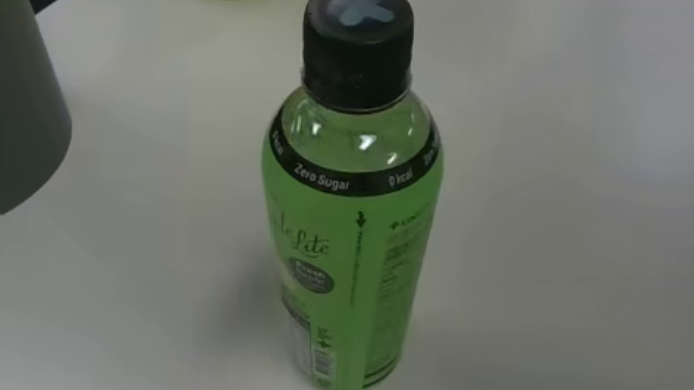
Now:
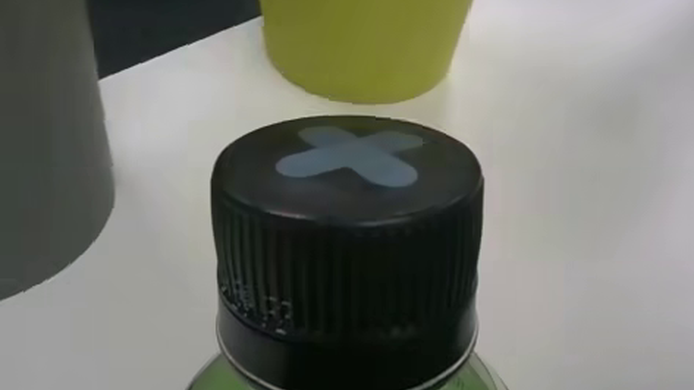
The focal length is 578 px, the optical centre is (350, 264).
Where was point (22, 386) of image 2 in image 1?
[51, 265]
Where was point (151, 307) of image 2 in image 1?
[131, 190]
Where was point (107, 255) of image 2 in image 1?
[81, 162]
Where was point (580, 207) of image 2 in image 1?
[450, 42]
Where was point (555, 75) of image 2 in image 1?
out of view
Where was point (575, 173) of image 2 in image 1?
[442, 17]
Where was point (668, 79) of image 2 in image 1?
out of view
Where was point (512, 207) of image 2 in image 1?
hidden
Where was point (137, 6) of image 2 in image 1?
out of view
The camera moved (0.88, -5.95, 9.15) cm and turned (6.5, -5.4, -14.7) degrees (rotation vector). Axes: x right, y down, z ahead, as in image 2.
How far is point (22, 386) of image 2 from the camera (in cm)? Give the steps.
Same point in image 1: (51, 265)
Lens distortion: small
With the camera's turn undone = (51, 265) rotated by (-6.5, 5.4, 14.7) degrees = (118, 263)
Disparity in y = 263 - 386 = -123 px
Pixels from centre = 263 - 264 = -1 px
Depth = (focal length * move down - pixels from centre * move ahead) / disparity = (578 * (-5.95) - (-1) * 9.15) / (-123) = (-3439.1 - (-9.15)) / (-123) = -3429.95 / (-123) = 27.9 cm
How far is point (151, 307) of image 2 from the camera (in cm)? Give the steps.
Same point in image 1: (131, 190)
Lens distortion: small
With the camera's turn undone = (131, 190) rotated by (-6.5, 5.4, 14.7) degrees = (210, 212)
Disparity in y = 212 - 307 = -95 px
Pixels from centre = 212 - 264 = -52 px
Depth = (focal length * move down - pixels from centre * move ahead) / disparity = (578 * (-5.95) - (-52) * 9.15) / (-95) = (-3439.1 - (-475.8)) / (-95) = -2963.3 / (-95) = 31.2 cm
